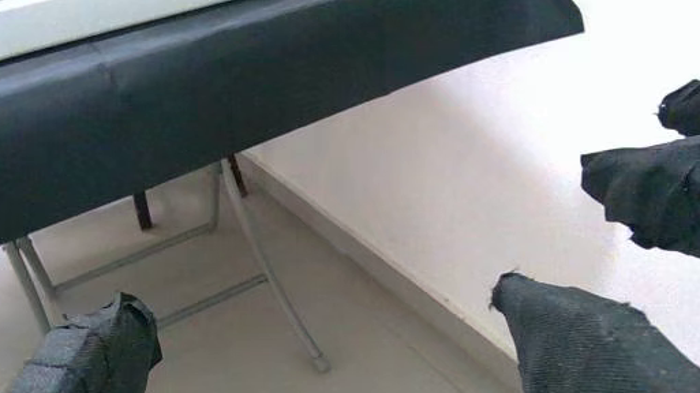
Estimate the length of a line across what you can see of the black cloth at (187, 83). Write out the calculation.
True span: about 12.6 cm
Opposite edges: (164, 19), (215, 158)
Apparent span = sqrt((215 - 164)^2 + (158 - 19)^2) = 148 px
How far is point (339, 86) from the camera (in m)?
0.515
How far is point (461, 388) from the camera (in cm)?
101.5
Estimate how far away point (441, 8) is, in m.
0.524
